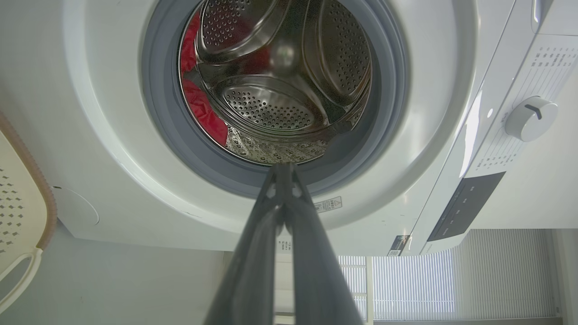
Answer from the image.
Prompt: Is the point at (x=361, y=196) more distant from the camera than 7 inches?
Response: yes

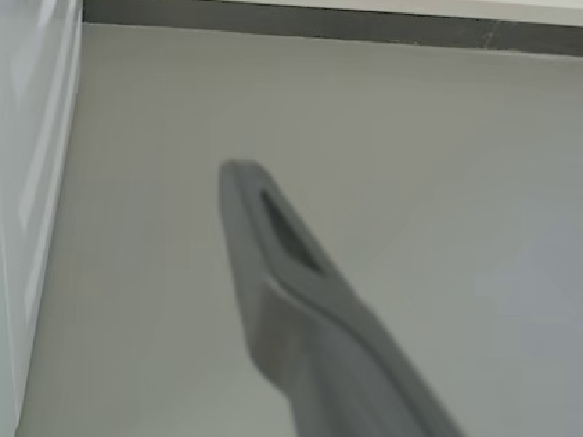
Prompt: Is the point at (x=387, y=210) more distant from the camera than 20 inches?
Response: yes

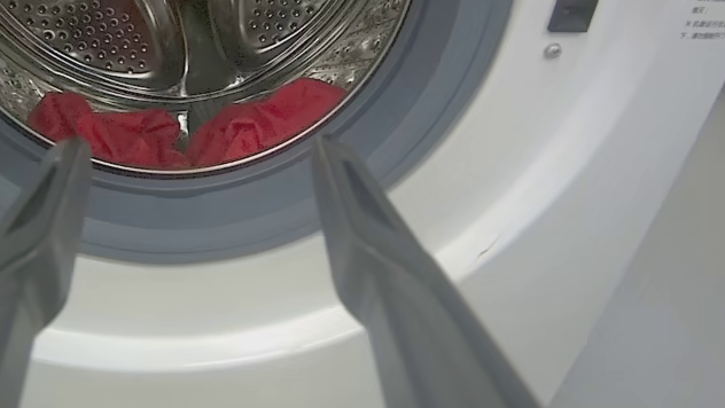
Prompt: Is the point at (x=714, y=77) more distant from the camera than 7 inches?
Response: yes

